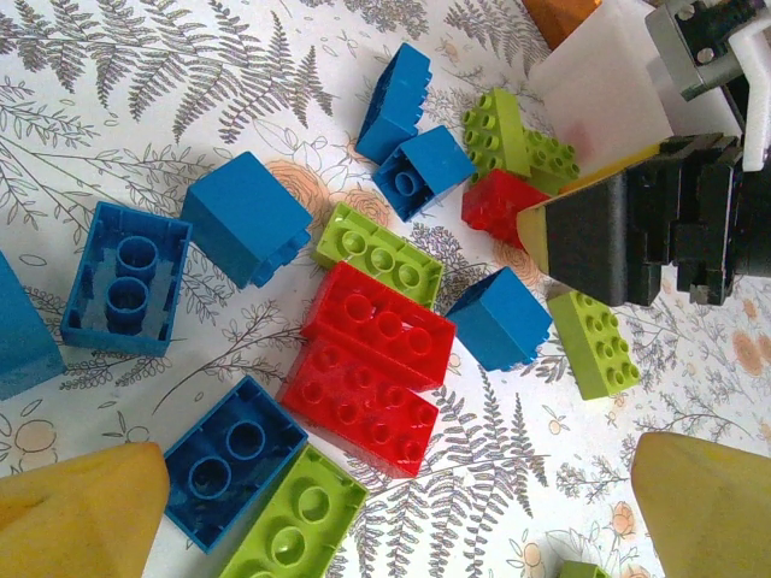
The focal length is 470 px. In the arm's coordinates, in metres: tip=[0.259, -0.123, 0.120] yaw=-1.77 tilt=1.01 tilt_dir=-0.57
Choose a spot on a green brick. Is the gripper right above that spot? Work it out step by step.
Green brick: at (357, 241)
Spot straight below the gripper: (276, 484)
Offset right in the image ≈ 0.032 m
Offset up in the image ≈ 0.113 m
Image right, in the arm's axes = (cos(yaw), sin(yaw)) = (cos(-1.77), sin(-1.77)) = (-0.198, -0.980)
Image up, in the arm's axes = (-sin(yaw), cos(yaw)) = (0.980, -0.198)
Move = offset right × image right + offset up × image up = 0.032 × (-0.198, -0.980) + 0.113 × (0.980, -0.198) = (0.104, -0.054) m
Goal = tip + move = (0.259, -0.123) + (0.104, -0.054) = (0.363, -0.177) m
Length of the move = √(0.104² + (-0.054)²) = 0.117 m
Lined up (within 0.02 m)? 0.117 ≥ 0.02, so no
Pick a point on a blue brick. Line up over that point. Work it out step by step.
Blue brick: at (225, 466)
Spot straight below the gripper: (276, 484)
Offset right in the image ≈ -0.017 m
Offset up in the image ≈ 0.006 m
Image right, in the arm's axes = (cos(yaw), sin(yaw)) = (cos(-1.77), sin(-1.77)) = (-0.198, -0.980)
Image up, in the arm's axes = (-sin(yaw), cos(yaw)) = (0.980, -0.198)
Move = offset right × image right + offset up × image up = -0.017 × (-0.198, -0.980) + 0.006 × (0.980, -0.198) = (0.009, 0.015) m
Goal = tip + move = (0.259, -0.123) + (0.009, 0.015) = (0.268, -0.108) m
Length of the move = √(0.009² + 0.015²) = 0.017 m
Lined up before moving (within 0.02 m)? 0.017 < 0.02, so yes
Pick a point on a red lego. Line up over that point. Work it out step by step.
Red lego: at (374, 418)
Spot straight below the gripper: (276, 484)
Offset right in the image ≈ 0.038 m
Offset up in the image ≈ 0.026 m
Image right, in the arm's axes = (cos(yaw), sin(yaw)) = (cos(-1.77), sin(-1.77)) = (-0.198, -0.980)
Image up, in the arm's axes = (-sin(yaw), cos(yaw)) = (0.980, -0.198)
Move = offset right × image right + offset up × image up = 0.038 × (-0.198, -0.980) + 0.026 × (0.980, -0.198) = (0.018, -0.042) m
Goal = tip + move = (0.259, -0.123) + (0.018, -0.042) = (0.277, -0.165) m
Length of the move = √(0.018² + (-0.042)²) = 0.046 m
Lined up before moving (within 0.02 m)? 0.046 ≥ 0.02, so no
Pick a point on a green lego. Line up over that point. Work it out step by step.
Green lego: at (584, 322)
Spot straight below the gripper: (276, 484)
Offset right in the image ≈ 0.177 m
Offset up in the image ≈ 0.094 m
Image right, in the arm's axes = (cos(yaw), sin(yaw)) = (cos(-1.77), sin(-1.77)) = (-0.198, -0.980)
Image up, in the arm's axes = (-sin(yaw), cos(yaw)) = (0.980, -0.198)
Move = offset right × image right + offset up × image up = 0.177 × (-0.198, -0.980) + 0.094 × (0.980, -0.198) = (0.057, -0.192) m
Goal = tip + move = (0.259, -0.123) + (0.057, -0.192) = (0.316, -0.315) m
Length of the move = √(0.057² + (-0.192)²) = 0.200 m
Lined up before moving (within 0.02 m)? 0.200 ≥ 0.02, so no
